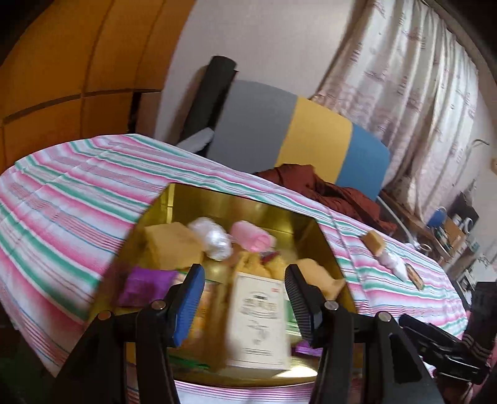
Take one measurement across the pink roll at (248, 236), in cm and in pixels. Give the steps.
Physical span ~ 6.4 cm
Edges: (231, 227), (270, 248)
Span in pixels = sqrt((270 - 231)**2 + (248 - 227)**2) = 44 px
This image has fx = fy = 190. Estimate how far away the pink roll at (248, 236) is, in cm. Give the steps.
Depth = focal length * physical span / span in pixels = 190 * 6.4 / 44 = 27.6 cm
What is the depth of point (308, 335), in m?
0.069
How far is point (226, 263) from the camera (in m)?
0.263
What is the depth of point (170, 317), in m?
0.070
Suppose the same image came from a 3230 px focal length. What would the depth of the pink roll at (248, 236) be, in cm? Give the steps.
Depth = focal length * physical span / span in pixels = 3230 * 6.4 / 44 = 469.8 cm
